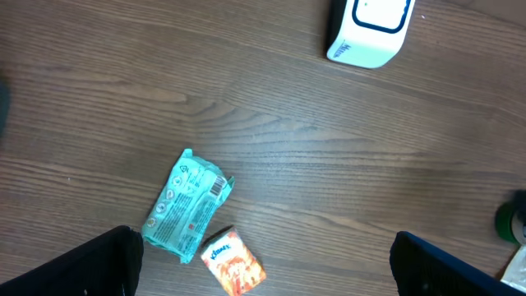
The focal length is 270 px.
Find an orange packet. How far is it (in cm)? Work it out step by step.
Position in the image: (231, 262)
Edge pixels: (215, 276), (250, 251)
Apparent span = √((250 - 215)² + (276 - 251)²) = 43 px
Physical span ≈ 5.1 cm
Distance from the camera = focal length × physical span / apparent span = 270 × 5.1 / 43 = 32.0 cm
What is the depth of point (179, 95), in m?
0.355
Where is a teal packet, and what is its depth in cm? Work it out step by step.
Position in the image: (198, 187)
Edge pixels: (162, 247), (211, 163)
Apparent span = √((211 - 162)² + (247 - 163)²) = 97 px
Physical span ≈ 11.5 cm
Distance from the camera = focal length × physical span / apparent span = 270 × 11.5 / 97 = 32.0 cm
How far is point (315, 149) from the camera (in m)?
0.383
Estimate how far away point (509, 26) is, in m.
0.453
